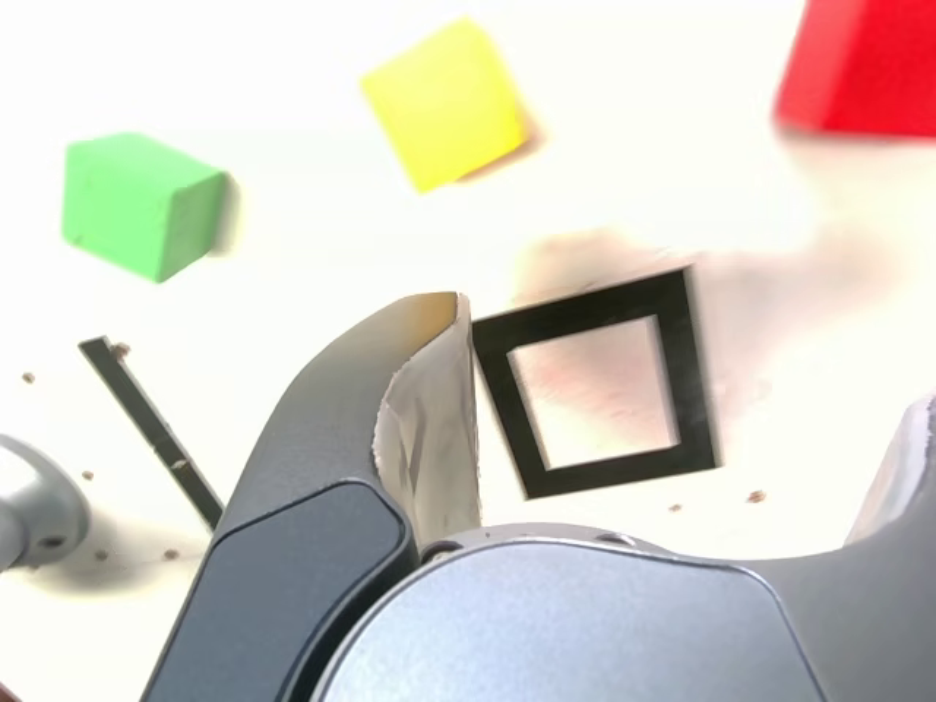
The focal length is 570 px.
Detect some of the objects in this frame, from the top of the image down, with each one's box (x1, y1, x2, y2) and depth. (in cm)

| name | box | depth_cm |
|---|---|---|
| red block | [775, 0, 936, 136] | 15.5 |
| yellow cube | [363, 19, 526, 192] | 17.2 |
| green block | [63, 133, 227, 282] | 19.9 |

